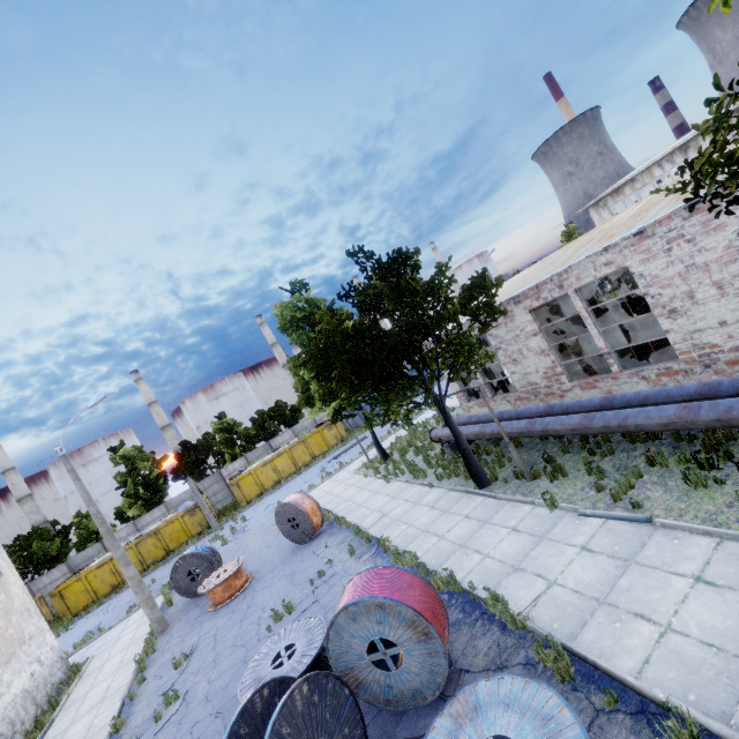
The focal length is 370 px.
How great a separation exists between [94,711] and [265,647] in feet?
29.2

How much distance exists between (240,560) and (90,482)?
59051 millimetres

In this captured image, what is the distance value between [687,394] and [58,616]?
1665 inches

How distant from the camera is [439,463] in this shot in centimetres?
1628

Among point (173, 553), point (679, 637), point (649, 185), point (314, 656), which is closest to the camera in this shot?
point (679, 637)

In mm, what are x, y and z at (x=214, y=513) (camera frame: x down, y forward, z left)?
(13240, 34031, 14304)

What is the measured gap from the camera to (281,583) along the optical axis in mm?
13758

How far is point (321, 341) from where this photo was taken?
12.3 metres

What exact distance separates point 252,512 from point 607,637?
27788 millimetres

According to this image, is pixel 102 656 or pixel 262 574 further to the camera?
pixel 102 656

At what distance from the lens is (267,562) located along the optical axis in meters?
16.6

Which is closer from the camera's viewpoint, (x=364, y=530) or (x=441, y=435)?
(x=364, y=530)

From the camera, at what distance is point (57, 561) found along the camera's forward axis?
3538cm

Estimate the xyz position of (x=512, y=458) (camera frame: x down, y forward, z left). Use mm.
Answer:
(3194, 13188, -5090)

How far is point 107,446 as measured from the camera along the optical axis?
61594mm

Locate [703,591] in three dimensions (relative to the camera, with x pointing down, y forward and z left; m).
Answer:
(3.31, 5.50, -4.98)

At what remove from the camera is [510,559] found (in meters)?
8.38

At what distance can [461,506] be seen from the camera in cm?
1193

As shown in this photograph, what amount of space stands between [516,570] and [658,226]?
9151mm

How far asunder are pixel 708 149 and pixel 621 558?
671cm

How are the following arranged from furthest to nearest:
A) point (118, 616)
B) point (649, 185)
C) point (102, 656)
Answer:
point (649, 185)
point (118, 616)
point (102, 656)

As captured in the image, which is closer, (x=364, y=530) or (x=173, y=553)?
(x=364, y=530)

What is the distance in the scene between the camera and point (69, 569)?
33.3 meters
